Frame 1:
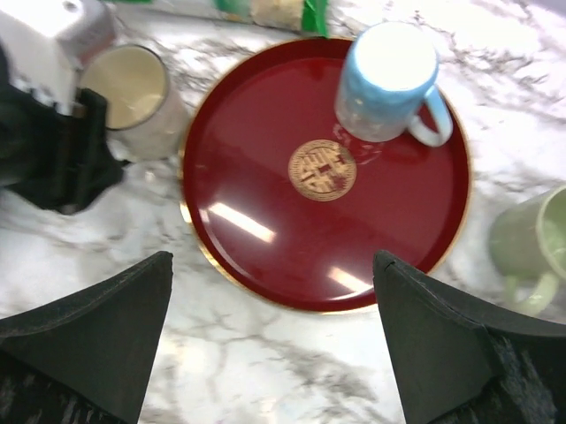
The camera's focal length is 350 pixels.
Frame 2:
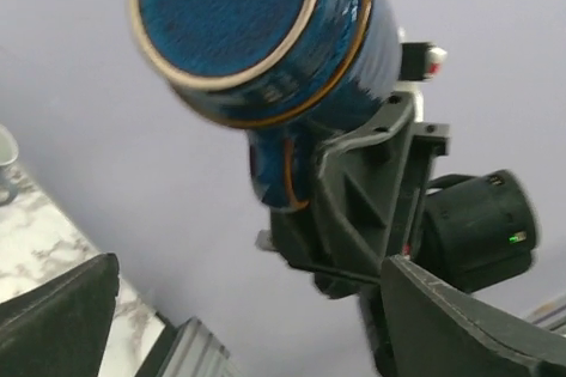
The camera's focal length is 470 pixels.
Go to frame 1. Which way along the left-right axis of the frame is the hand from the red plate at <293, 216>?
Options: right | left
left
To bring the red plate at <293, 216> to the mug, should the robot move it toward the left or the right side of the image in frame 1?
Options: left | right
right
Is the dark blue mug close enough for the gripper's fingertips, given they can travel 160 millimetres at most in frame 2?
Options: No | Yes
Yes
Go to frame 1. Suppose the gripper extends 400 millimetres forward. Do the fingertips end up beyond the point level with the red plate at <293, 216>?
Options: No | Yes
Yes
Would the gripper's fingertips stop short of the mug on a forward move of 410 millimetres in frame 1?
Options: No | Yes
No
